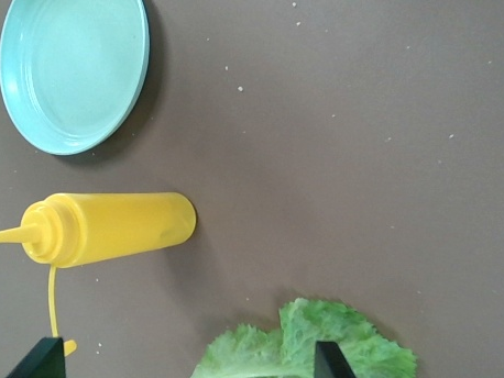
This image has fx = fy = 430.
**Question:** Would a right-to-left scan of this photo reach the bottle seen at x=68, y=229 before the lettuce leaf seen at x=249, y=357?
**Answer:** no

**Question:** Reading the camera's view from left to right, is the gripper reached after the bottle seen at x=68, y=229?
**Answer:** yes

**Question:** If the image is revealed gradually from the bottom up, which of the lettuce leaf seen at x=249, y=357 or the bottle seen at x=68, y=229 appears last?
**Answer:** the bottle

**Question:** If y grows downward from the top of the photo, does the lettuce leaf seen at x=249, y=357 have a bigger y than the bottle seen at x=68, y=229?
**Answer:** yes

